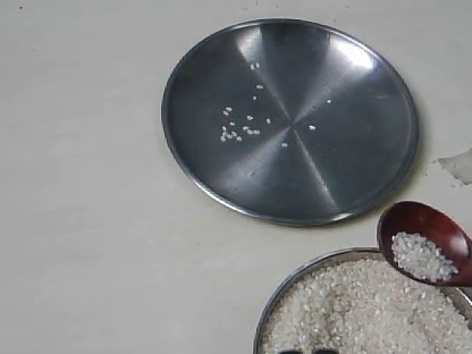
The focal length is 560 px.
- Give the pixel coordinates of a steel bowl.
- column 270, row 329
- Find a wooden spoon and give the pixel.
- column 430, row 251
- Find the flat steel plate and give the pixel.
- column 293, row 117
